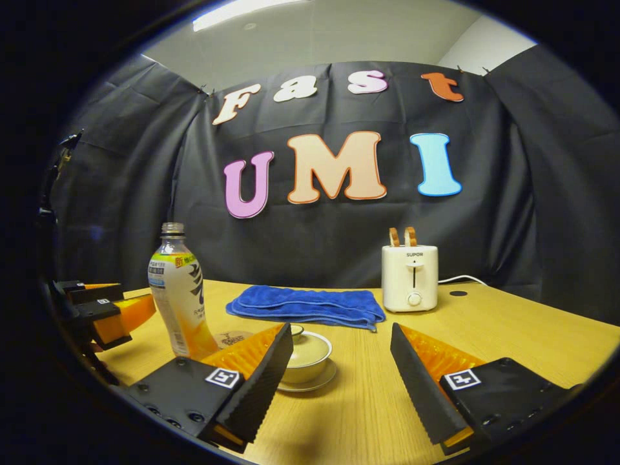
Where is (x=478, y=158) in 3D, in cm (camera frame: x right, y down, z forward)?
(65.3, -35.4, 57.5)

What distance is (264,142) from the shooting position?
3.072 ft

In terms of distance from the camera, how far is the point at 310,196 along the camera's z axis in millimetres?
826

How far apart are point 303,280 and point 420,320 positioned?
537mm

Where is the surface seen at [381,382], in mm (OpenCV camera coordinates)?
(78, 214, 182)

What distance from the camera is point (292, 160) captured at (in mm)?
873

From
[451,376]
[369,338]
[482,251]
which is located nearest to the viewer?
[451,376]

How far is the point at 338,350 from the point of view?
0.938 feet

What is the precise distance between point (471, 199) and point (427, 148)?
307 millimetres

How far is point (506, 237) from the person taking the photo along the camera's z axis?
49.6cm

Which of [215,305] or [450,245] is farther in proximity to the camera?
[450,245]

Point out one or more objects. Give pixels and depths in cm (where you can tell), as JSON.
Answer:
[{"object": "folded blue cloth", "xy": [308, 305], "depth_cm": 43.9}, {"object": "bottle", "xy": [179, 303], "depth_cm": 17.6}, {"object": "table", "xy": [515, 329]}, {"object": "white toaster", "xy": [410, 277], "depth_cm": 40.9}, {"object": "lidded teacup", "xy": [309, 352], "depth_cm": 19.2}, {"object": "coaster", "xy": [234, 338], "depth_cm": 30.6}]

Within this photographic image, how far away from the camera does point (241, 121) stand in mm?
1033

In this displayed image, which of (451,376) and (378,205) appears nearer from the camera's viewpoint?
(451,376)

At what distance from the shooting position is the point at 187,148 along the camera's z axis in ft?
3.61

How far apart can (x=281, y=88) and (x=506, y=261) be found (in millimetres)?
1574

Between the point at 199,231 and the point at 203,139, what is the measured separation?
672mm

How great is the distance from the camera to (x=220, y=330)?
34.7cm
